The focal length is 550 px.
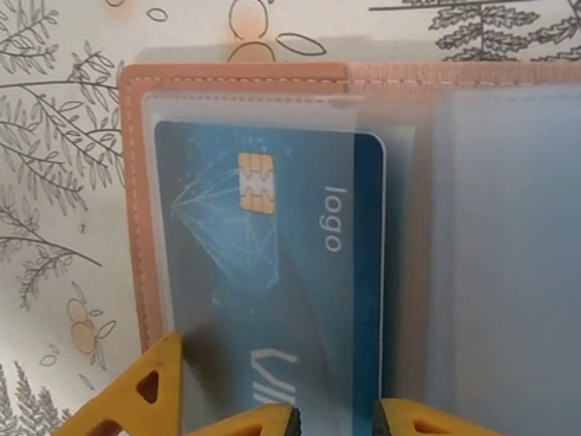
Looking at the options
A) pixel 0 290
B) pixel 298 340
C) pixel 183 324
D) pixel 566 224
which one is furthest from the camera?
pixel 0 290

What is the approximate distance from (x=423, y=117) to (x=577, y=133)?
0.078 ft

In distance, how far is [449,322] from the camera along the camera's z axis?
9.3 cm

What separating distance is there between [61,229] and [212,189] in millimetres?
69

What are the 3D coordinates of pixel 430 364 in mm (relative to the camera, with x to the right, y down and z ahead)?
(25, 26, 97)

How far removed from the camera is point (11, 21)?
6.04 inches

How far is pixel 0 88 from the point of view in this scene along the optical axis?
0.531 ft

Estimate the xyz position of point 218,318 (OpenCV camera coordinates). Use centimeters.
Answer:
(-1.5, 2.1, 11.6)

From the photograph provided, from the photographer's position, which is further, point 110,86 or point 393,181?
point 110,86

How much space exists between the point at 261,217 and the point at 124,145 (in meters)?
0.052

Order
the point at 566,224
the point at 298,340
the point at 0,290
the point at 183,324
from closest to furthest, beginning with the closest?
the point at 566,224 < the point at 298,340 < the point at 183,324 < the point at 0,290

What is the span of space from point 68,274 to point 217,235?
0.229 feet

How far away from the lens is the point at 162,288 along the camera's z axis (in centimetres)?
12.8

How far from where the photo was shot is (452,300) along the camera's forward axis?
92 mm

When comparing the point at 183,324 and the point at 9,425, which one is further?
the point at 9,425

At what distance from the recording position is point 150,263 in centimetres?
13.6

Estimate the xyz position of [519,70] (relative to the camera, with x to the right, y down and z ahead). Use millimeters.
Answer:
(36, -23, 83)

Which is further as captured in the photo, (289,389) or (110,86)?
(110,86)

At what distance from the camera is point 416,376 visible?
3.86 inches

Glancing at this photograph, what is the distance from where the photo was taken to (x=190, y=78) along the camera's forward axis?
12.0 cm

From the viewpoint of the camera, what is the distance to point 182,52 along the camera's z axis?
121mm

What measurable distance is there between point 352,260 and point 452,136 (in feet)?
0.087
